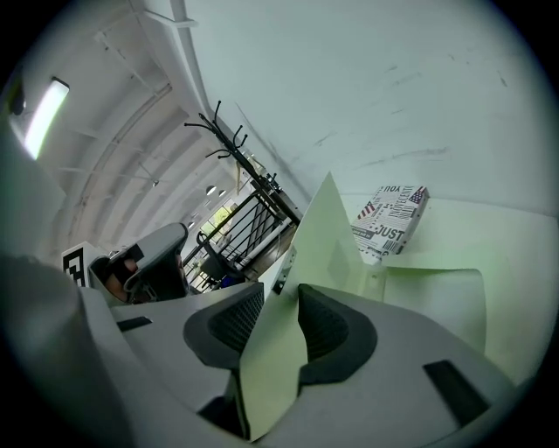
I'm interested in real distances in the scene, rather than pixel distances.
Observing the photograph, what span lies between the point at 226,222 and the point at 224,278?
1.274m

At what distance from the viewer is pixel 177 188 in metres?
4.369

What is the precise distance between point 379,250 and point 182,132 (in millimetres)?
4821

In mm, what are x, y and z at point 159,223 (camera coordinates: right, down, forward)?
(-4957, 139, 4353)

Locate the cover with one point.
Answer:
(327,230)

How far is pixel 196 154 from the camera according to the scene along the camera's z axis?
4.136 meters

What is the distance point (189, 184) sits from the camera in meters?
4.504

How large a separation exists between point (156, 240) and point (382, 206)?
52.0 centimetres

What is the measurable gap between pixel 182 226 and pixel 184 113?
13.381 ft

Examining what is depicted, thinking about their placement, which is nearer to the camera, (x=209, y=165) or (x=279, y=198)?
(x=279, y=198)

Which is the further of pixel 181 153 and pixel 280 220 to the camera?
pixel 181 153

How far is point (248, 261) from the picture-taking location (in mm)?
2673

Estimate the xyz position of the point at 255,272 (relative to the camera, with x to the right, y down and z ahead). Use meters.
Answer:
(-0.460, 0.986, 2.381)

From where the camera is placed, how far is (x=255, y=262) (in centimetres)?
264.1

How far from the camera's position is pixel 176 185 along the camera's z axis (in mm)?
4334

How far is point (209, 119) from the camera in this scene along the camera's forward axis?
52.23 inches

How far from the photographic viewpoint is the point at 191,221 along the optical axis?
15.736ft

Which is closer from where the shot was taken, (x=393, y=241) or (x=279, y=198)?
(x=393, y=241)
